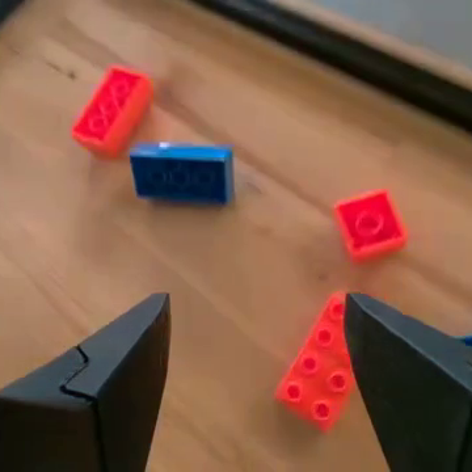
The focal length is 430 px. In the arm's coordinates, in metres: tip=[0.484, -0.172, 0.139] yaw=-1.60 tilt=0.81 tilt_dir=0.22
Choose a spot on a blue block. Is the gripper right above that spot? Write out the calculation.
Blue block: at (182, 172)
Spot straight below the gripper: (302, 368)
Error right in the picture ≈ -0.066 m
Error up in the picture ≈ 0.120 m
Picture right, in the arm's axes = (cos(yaw), sin(yaw)) = (cos(-1.60), sin(-1.60)) = (-0.029, -1.000)
Picture up, in the arm's axes = (-sin(yaw), cos(yaw)) = (1.000, -0.029)
Move = error right × picture right + error up × picture up = -0.066 × (-0.029, -1.000) + 0.120 × (1.000, -0.029) = (0.122, 0.063) m
Target = tip + move = (0.484, -0.172) + (0.122, 0.063) = (0.606, -0.109) m
Length of the move = √(0.122² + 0.063²) = 0.137 m
Lined up (within 0.02 m)? 0.137 ≥ 0.02, so no
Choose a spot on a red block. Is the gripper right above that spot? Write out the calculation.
Red block: at (373, 228)
Spot straight below the gripper: (302, 368)
Error right in the picture ≈ 0.045 m
Error up in the picture ≈ 0.073 m
Picture right, in the arm's axes = (cos(yaw), sin(yaw)) = (cos(-1.60), sin(-1.60)) = (-0.029, -1.000)
Picture up, in the arm's axes = (-sin(yaw), cos(yaw)) = (1.000, -0.029)
Move = error right × picture right + error up × picture up = 0.045 × (-0.029, -1.000) + 0.073 × (1.000, -0.029) = (0.072, -0.047) m
Target = tip + move = (0.484, -0.172) + (0.072, -0.047) = (0.556, -0.219) m
Length of the move = √(0.072² + (-0.047)²) = 0.086 m
Lined up (within 0.02 m)? 0.086 ≥ 0.02, so no
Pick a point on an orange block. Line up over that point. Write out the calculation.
Orange block: at (116, 109)
Spot straight below the gripper: (302, 368)
Error right in the picture ≈ -0.118 m
Error up in the picture ≈ 0.181 m
Picture right, in the arm's axes = (cos(yaw), sin(yaw)) = (cos(-1.60), sin(-1.60)) = (-0.029, -1.000)
Picture up, in the arm's axes = (-sin(yaw), cos(yaw)) = (1.000, -0.029)
Move = error right × picture right + error up × picture up = -0.118 × (-0.029, -1.000) + 0.181 × (1.000, -0.029) = (0.184, 0.113) m
Target = tip + move = (0.484, -0.172) + (0.184, 0.113) = (0.668, -0.059) m
Length of the move = √(0.184² + 0.113²) = 0.216 m
Lined up before the move (within 0.02 m)? 0.216 ≥ 0.02, so no
